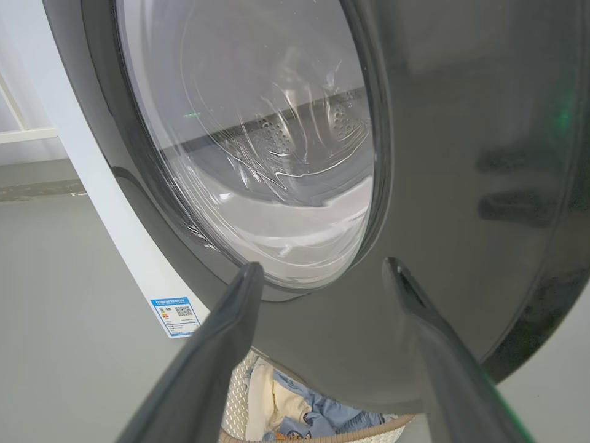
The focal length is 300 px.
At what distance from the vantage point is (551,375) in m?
0.470

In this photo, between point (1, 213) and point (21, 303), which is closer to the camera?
point (21, 303)

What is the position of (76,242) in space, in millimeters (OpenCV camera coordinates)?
(-670, 64, 1006)

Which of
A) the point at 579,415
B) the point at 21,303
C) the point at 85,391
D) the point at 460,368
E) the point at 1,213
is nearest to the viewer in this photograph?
the point at 460,368

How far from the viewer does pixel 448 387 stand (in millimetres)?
62

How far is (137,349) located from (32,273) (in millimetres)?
487

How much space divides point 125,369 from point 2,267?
0.619 meters

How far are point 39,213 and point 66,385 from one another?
2.892 ft

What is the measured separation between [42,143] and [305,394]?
148.9 centimetres

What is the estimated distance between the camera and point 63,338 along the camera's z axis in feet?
2.239

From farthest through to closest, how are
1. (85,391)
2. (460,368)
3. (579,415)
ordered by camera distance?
(85,391) → (579,415) → (460,368)

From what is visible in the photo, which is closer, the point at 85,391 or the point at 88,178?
the point at 88,178

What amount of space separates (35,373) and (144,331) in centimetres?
19.9

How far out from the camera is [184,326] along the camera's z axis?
604 mm

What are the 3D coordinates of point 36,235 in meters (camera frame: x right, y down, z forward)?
(-0.839, 0.045, 1.065)

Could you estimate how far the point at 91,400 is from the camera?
0.558 m

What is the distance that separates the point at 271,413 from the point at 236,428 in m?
0.052

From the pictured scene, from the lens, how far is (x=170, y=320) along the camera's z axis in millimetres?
594

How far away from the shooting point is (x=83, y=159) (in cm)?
41.3

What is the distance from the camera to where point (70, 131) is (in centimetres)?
39.3

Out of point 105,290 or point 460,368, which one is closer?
point 460,368

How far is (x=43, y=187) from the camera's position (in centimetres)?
129.7

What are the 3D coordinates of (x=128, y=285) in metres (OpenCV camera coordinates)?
(-0.409, 0.159, 0.801)
